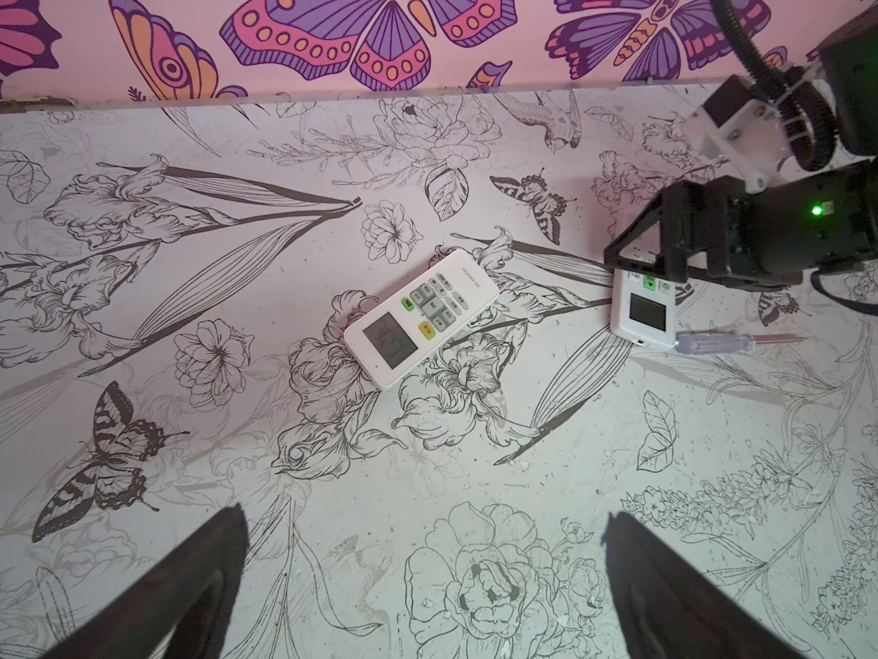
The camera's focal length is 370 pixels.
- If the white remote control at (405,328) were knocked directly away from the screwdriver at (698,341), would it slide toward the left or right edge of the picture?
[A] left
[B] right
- [A]
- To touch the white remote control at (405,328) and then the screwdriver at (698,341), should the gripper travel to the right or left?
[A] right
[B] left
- [A]
